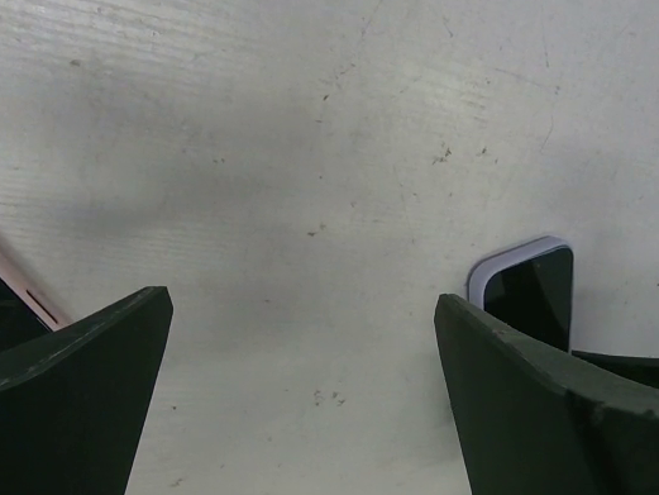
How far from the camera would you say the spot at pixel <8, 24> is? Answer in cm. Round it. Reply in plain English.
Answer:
Somewhere near 17 cm.
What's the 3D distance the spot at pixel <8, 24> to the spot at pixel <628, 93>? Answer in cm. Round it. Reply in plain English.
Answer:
Just about 32 cm.
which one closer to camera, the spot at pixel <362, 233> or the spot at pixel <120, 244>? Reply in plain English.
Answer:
The closer one is the spot at pixel <120, 244>.
